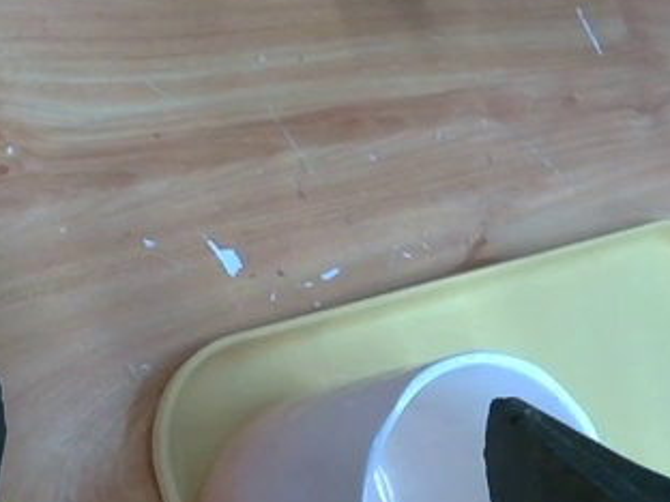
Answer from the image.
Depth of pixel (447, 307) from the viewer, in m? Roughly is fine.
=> Its depth is about 0.33 m.
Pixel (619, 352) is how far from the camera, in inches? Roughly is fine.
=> Somewhere near 15 in.
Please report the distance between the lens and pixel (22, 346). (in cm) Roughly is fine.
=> About 23 cm from the camera.
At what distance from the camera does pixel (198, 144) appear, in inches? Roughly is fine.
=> I'd say 11 in.
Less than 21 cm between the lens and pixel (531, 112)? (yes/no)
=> No
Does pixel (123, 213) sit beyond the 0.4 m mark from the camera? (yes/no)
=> No
